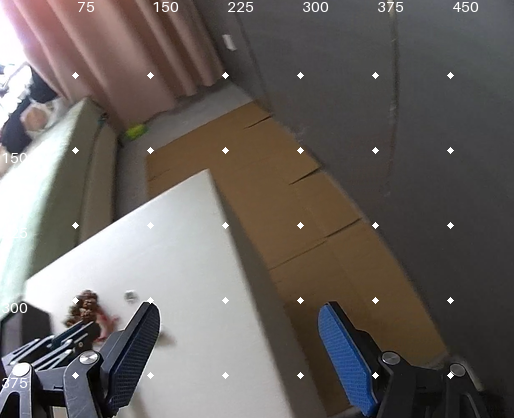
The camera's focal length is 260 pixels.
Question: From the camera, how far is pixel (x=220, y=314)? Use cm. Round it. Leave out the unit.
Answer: 22

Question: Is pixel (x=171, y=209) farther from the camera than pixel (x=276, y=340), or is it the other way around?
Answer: pixel (x=171, y=209)

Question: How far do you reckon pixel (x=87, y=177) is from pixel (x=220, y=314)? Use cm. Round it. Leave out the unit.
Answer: 91

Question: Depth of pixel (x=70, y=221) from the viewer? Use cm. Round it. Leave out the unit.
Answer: 62

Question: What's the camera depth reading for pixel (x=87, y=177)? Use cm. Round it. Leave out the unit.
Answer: 84

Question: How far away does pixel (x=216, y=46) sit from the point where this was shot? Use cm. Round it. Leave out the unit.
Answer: 133

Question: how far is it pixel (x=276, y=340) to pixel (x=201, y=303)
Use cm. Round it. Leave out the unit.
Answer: 8

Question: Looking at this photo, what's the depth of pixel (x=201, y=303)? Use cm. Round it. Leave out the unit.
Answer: 23

